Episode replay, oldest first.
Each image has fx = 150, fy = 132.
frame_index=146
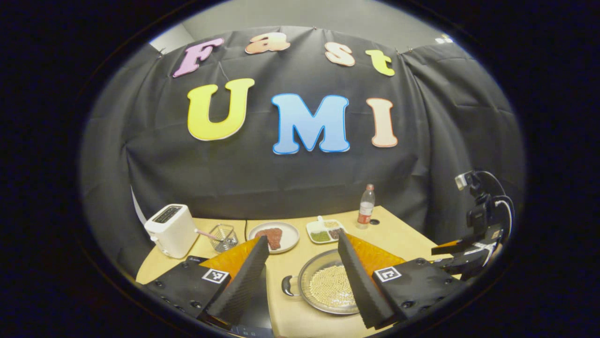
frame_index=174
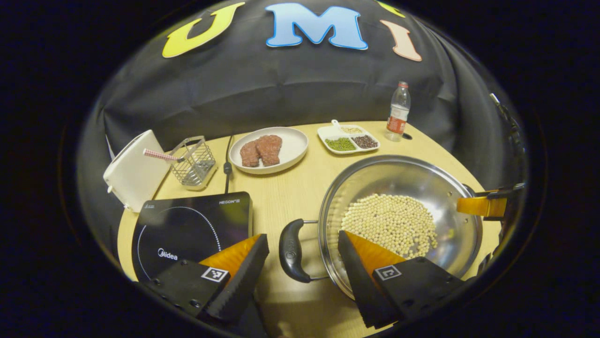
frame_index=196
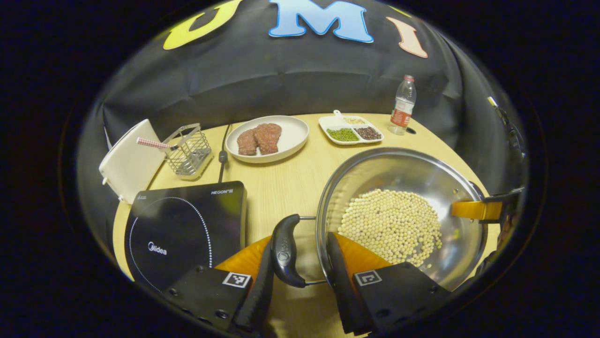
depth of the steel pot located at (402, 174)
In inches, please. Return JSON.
{"answer_in": 8.3}
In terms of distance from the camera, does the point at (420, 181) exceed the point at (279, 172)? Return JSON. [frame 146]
{"answer": true}
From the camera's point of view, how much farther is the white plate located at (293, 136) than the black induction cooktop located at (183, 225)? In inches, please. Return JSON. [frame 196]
{"answer_in": 8.6}
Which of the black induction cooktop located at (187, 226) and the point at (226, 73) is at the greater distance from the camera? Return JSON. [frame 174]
{"answer": "point at (226, 73)"}
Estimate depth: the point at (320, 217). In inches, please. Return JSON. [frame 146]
{"answer_in": 28.0}
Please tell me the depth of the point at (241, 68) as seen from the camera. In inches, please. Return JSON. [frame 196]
{"answer_in": 13.1}
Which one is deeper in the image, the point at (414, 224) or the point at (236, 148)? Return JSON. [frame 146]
{"answer": "point at (414, 224)"}
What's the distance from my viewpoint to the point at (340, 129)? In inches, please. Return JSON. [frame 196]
{"answer_in": 14.7}
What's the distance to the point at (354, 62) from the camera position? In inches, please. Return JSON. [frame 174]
{"answer_in": 14.4}
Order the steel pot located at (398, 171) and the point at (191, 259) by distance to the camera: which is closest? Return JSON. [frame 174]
{"answer": "point at (191, 259)"}
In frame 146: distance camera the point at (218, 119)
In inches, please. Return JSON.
{"answer_in": 23.5}
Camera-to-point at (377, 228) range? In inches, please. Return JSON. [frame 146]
{"answer_in": 23.7}
